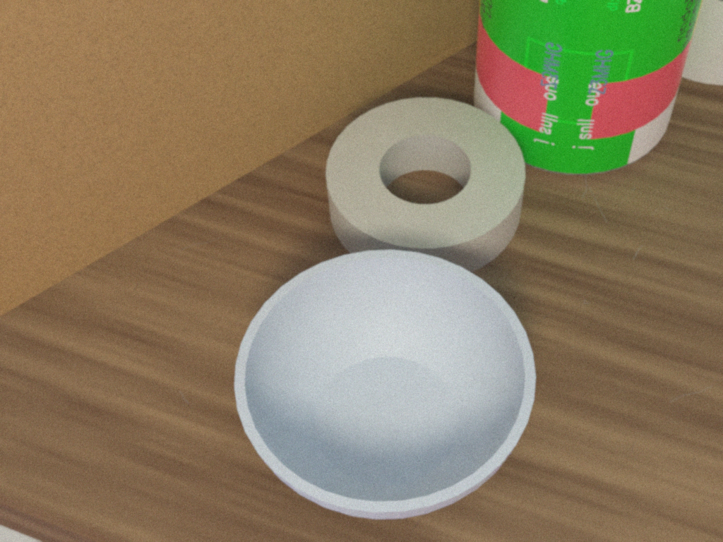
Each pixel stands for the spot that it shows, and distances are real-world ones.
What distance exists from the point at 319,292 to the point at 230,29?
90 mm

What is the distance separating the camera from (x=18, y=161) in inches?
12.69

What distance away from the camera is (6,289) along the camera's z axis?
35.6cm

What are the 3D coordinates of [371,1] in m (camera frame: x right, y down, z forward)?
(0.004, -0.096, 0.376)

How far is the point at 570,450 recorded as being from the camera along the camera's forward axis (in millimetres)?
324

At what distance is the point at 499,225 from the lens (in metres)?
0.353

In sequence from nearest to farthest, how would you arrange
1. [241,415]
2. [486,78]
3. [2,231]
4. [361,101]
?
1. [241,415]
2. [2,231]
3. [486,78]
4. [361,101]

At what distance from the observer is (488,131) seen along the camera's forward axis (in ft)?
1.235

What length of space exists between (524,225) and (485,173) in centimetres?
2.5

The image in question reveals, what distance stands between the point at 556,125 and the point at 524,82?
0.065 feet

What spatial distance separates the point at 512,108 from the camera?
37.0 cm

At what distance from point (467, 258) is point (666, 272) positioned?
0.069 meters

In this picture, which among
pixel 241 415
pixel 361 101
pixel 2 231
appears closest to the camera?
pixel 241 415

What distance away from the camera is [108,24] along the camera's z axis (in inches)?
12.19

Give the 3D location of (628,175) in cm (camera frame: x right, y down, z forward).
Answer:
(9.8, -3.5, 38.7)

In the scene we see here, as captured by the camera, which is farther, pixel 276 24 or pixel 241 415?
pixel 276 24

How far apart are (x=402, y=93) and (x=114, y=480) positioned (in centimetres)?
18.7

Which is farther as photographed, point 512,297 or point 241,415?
point 512,297

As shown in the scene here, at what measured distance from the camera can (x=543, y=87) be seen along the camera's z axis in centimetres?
35.3

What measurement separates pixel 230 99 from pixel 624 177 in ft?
0.476

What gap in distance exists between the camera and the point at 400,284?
0.334 m

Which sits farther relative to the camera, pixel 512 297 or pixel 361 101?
pixel 361 101

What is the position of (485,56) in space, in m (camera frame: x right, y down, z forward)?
(0.043, -0.075, 0.370)
